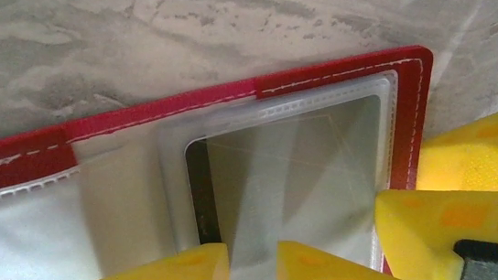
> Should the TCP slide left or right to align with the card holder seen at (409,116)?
Right
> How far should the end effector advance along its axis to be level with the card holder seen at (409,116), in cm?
3.4 centimetres
